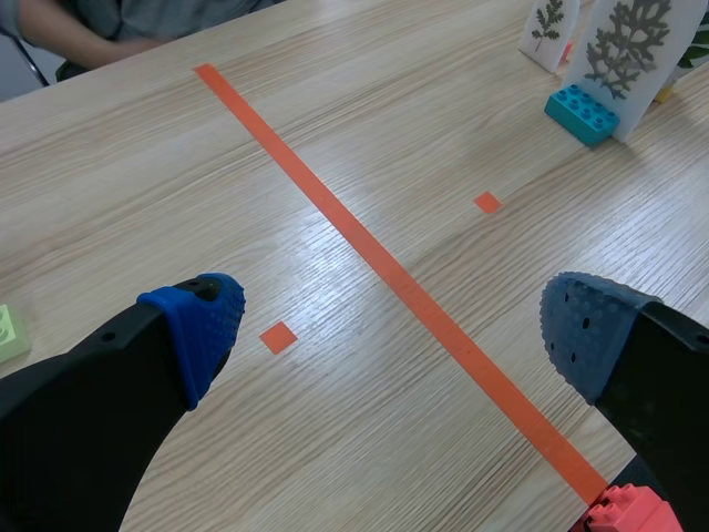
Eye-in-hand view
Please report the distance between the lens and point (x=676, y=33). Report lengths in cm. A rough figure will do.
It's about 35 cm away.
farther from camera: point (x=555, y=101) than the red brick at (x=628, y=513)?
Yes
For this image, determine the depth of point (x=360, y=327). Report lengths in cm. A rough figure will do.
That's 32 cm.
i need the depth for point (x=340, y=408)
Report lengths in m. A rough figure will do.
0.29 m.
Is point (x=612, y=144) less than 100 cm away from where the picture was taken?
Yes
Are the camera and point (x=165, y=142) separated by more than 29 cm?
Yes
